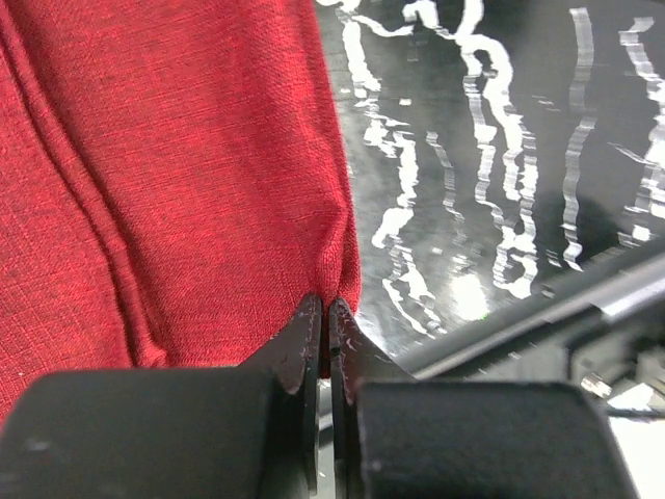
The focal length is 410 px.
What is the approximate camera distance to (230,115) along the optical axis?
14.4 centimetres

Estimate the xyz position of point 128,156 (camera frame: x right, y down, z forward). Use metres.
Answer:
(-0.073, -0.034, 0.143)

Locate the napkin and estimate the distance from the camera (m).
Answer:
[166,177], 0.148 m

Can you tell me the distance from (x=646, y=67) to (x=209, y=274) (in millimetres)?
228

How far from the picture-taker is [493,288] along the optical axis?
0.228 m

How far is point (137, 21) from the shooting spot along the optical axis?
0.129 m

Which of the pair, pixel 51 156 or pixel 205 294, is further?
pixel 205 294

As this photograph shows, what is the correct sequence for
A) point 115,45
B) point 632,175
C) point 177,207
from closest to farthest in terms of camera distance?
point 115,45, point 177,207, point 632,175

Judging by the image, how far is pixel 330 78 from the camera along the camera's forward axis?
0.157 metres

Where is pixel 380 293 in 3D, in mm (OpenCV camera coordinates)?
(24, 21, 207)

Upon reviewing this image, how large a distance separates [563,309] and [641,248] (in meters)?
0.059

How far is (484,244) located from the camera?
8.38 inches

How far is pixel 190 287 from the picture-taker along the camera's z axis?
0.162 meters

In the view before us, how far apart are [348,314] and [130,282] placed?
8.9 cm

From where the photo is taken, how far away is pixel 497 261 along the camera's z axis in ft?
0.721

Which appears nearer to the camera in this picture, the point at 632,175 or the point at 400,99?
the point at 400,99

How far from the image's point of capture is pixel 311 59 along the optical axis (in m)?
0.139

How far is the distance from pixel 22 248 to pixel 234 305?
7.5 cm
